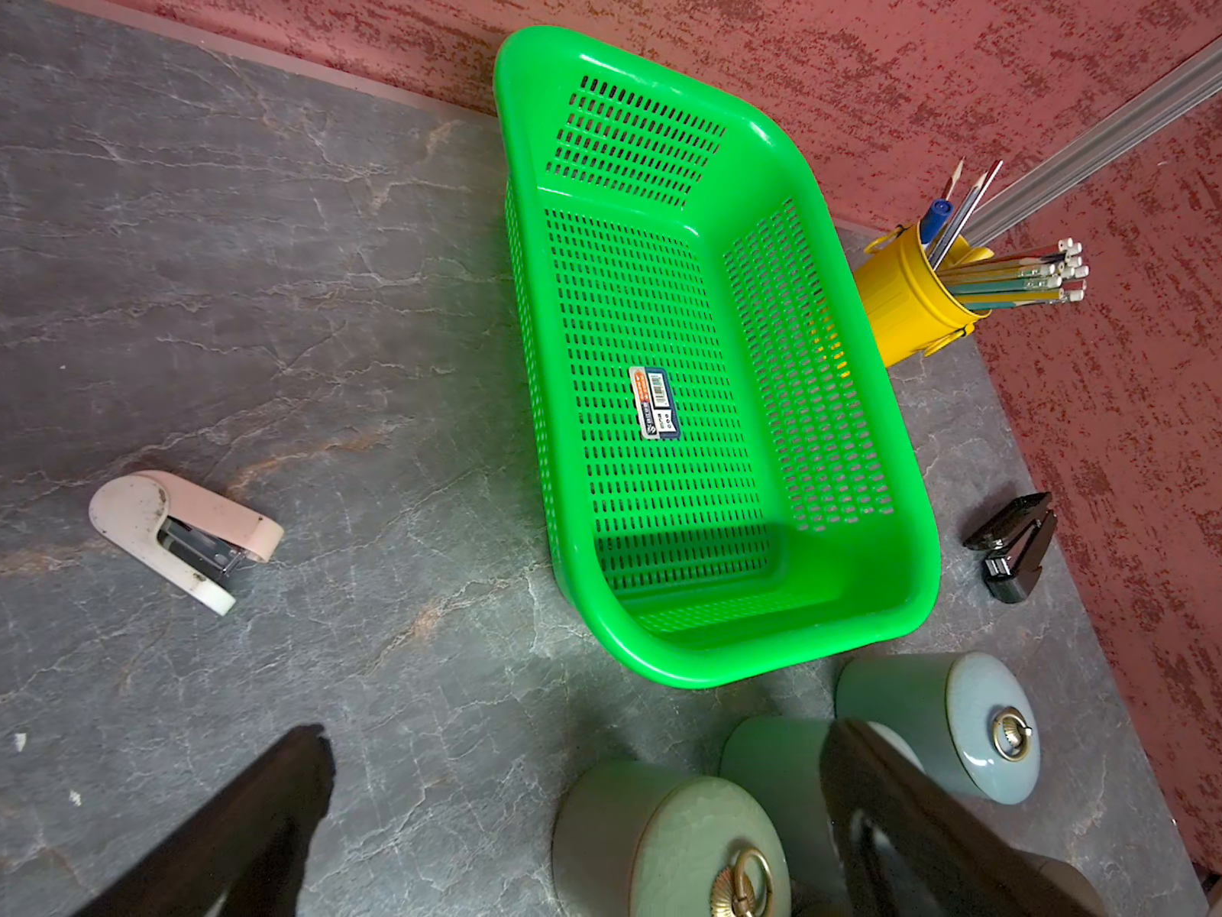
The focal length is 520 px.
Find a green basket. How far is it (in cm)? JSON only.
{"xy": [747, 539], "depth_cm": 38.7}
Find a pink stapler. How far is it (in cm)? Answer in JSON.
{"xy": [187, 533], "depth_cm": 22.6}
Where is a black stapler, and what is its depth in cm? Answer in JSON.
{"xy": [1017, 533], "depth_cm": 49.9}
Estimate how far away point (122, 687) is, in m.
0.217
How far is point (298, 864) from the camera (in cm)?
8.5
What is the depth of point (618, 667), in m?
0.316
